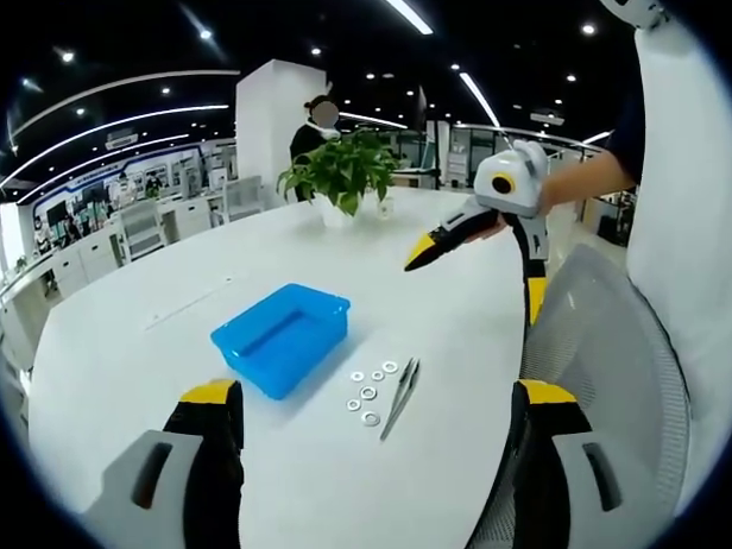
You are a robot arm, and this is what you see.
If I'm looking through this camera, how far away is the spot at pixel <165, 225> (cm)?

196.2 cm

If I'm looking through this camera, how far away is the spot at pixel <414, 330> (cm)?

36.2 cm

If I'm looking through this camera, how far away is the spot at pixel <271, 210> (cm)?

121.6 cm

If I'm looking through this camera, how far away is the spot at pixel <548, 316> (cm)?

32.8 cm

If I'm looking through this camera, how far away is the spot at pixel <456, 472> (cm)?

16.5 cm

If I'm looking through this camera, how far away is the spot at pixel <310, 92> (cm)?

294.2 cm

